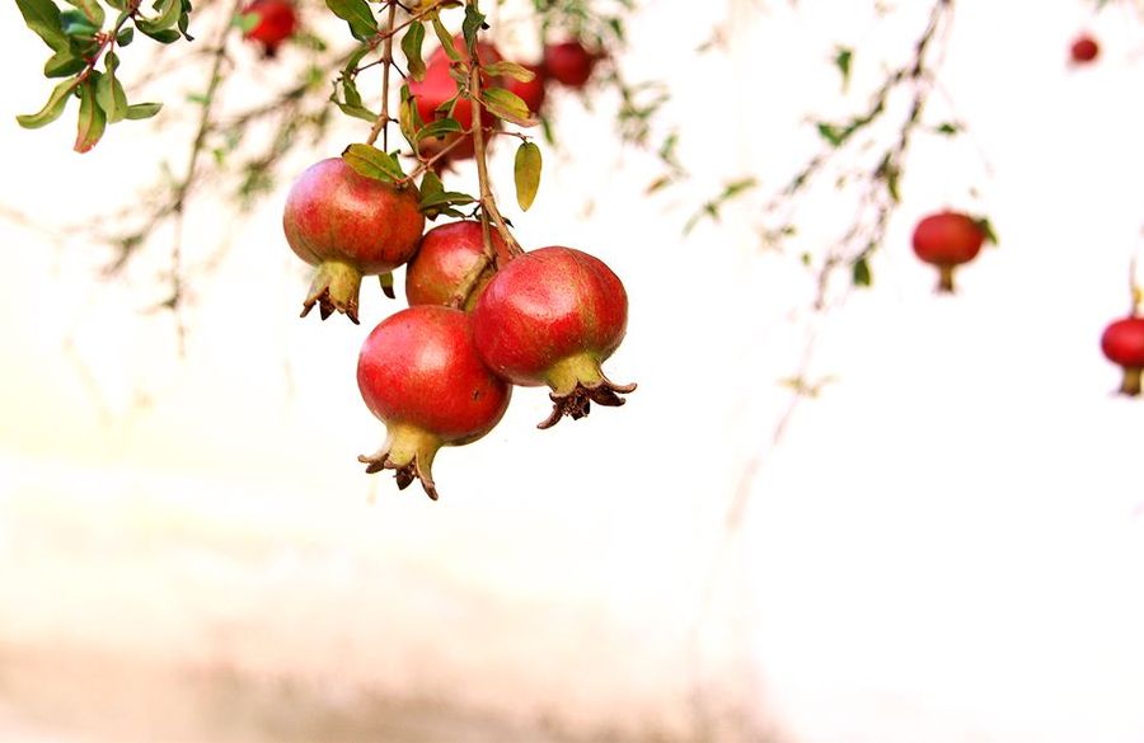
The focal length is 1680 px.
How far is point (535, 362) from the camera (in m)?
0.844
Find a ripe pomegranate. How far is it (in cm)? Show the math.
Position in the image: (426, 389)
Opposite edges: (429, 495), (431, 307)
Apparent size = sqrt((431 - 429)**2 + (495 - 307)**2) = 188 px
Physical size ~ 9.7 cm
Distance from the camera = focal length * physical size / apparent size = 1680 * 9.7 / 188 = 86.7 cm
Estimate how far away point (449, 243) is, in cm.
90.1
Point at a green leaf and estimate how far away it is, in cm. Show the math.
Position in the image: (89, 117)
Opposite edges: (87, 151), (93, 73)
Apparent size = sqrt((93 - 87)**2 + (151 - 73)**2) = 78 px
Physical size ~ 4.1 cm
Distance from the camera = focal length * physical size / apparent size = 1680 * 4.1 / 78 = 88.3 cm
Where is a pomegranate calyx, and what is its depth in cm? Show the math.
Position in the image: (580, 389)
Opposite edges: (548, 398), (633, 382)
Apparent size = sqrt((633 - 548)**2 + (398 - 382)**2) = 86 px
Physical size ~ 4.4 cm
Distance from the camera = focal length * physical size / apparent size = 1680 * 4.4 / 86 = 86.0 cm
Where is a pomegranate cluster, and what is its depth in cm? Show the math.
Position in the image: (453, 315)
Opposite edges: (285, 214), (620, 404)
Apparent size = sqrt((620 - 285)**2 + (404 - 214)**2) = 385 px
Physical size ~ 19.9 cm
Distance from the camera = focal length * physical size / apparent size = 1680 * 19.9 / 385 = 86.8 cm
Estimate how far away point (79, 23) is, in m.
0.878
